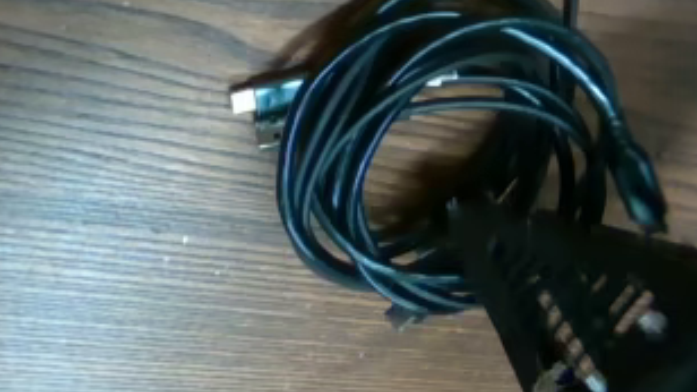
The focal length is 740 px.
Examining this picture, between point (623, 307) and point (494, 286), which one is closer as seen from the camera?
point (623, 307)

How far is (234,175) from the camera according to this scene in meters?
0.248

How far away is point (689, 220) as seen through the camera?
327 mm

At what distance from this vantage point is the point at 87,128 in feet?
0.724

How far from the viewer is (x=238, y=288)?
10.82 inches

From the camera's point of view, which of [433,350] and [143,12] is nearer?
[143,12]

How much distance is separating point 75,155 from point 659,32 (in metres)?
0.201

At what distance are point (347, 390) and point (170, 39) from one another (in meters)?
0.177

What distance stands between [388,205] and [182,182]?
0.251ft

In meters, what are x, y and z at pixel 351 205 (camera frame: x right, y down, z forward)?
(0.000, 0.003, 0.235)

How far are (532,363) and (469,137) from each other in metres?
0.087

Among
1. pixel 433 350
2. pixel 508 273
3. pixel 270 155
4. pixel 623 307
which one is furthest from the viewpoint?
pixel 433 350

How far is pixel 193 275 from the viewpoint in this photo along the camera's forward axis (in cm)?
26.4

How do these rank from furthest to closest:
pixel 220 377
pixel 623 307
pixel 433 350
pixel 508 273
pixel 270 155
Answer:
pixel 433 350 → pixel 220 377 → pixel 270 155 → pixel 508 273 → pixel 623 307

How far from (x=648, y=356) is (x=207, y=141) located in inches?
5.39

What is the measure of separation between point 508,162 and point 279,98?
86mm

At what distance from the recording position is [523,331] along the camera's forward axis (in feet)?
0.712

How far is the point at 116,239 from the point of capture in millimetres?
246

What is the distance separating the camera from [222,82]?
0.228 m

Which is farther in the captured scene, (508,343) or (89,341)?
(89,341)

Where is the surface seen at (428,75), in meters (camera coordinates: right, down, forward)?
(0.023, -0.036, 0.225)

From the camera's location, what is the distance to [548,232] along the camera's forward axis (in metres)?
0.226

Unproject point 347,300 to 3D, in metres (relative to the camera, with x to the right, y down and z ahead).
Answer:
(-0.002, 0.040, 0.295)
